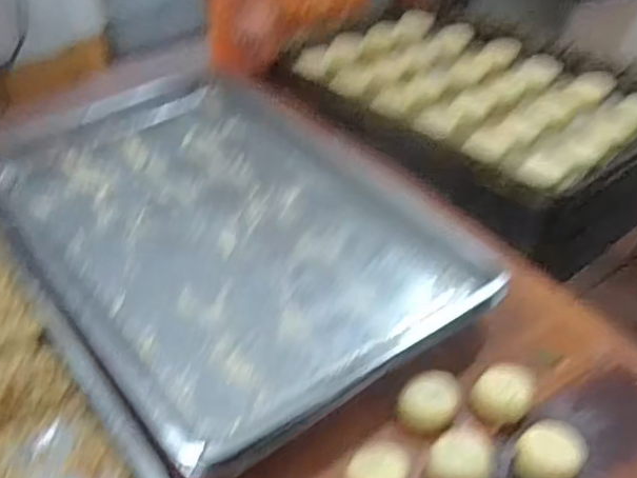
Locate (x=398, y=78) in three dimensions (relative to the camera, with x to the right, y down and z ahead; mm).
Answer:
(130, -262, 1093)

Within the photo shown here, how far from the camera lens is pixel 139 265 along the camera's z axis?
70.2 cm

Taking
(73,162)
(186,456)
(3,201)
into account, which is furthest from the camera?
(73,162)

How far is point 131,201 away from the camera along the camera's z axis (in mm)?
799

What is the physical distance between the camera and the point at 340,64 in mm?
1138

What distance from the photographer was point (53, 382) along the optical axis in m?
0.58

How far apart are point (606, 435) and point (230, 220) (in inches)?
19.07

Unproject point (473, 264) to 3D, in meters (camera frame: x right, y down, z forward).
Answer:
(0.173, 0.033, 0.707)

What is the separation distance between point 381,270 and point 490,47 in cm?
65.0

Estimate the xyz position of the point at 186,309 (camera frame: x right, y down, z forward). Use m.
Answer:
(-0.145, 0.078, 0.655)

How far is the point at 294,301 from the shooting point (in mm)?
678

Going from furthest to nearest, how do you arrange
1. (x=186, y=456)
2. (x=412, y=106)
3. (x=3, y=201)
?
1. (x=412, y=106)
2. (x=3, y=201)
3. (x=186, y=456)

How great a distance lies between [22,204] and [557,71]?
2.915ft

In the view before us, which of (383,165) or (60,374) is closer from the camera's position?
(60,374)

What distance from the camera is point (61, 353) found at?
0.58m

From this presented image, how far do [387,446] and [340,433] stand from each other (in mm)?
47

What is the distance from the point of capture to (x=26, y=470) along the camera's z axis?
0.51 metres

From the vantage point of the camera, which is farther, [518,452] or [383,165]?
[383,165]

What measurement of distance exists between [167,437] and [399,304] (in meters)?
0.29

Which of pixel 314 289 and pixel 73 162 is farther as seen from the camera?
pixel 73 162

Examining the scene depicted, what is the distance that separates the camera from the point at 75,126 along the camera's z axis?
920mm

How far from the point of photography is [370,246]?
74.1cm

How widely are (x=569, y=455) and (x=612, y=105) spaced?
69.9 centimetres
